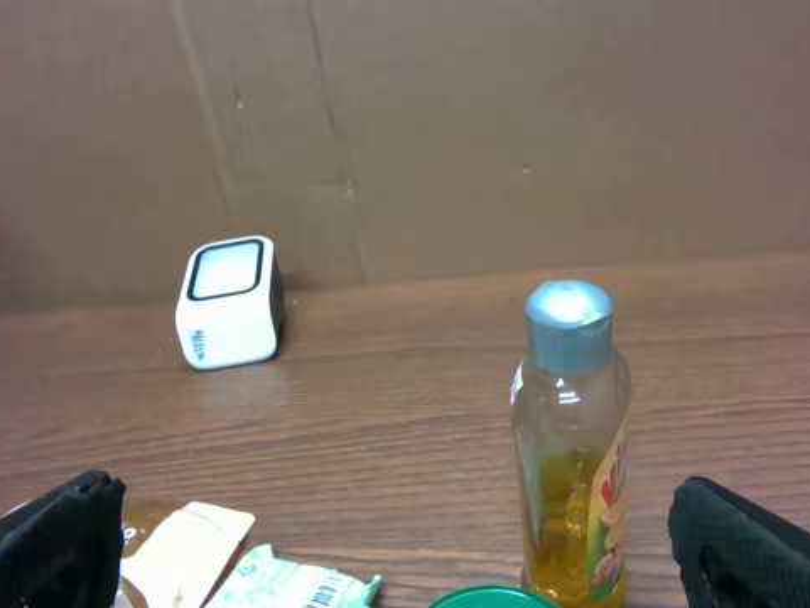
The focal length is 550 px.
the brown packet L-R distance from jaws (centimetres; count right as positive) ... -13
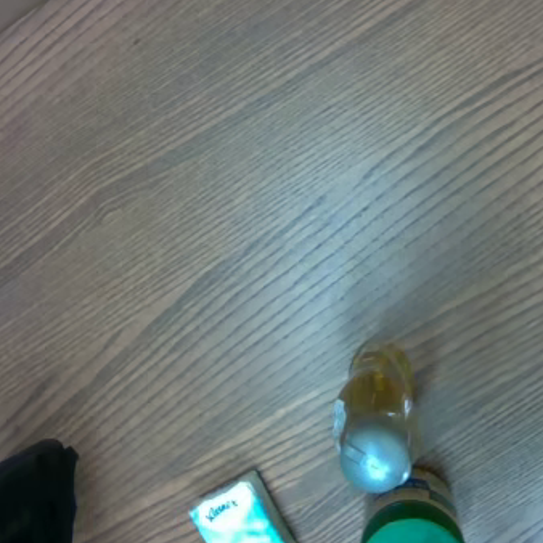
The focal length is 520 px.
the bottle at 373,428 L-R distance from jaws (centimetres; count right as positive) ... 1
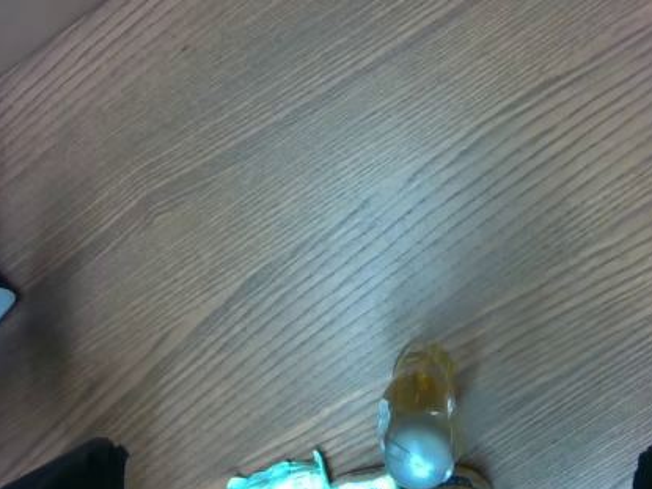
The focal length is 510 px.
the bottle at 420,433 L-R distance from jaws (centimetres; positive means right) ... 1
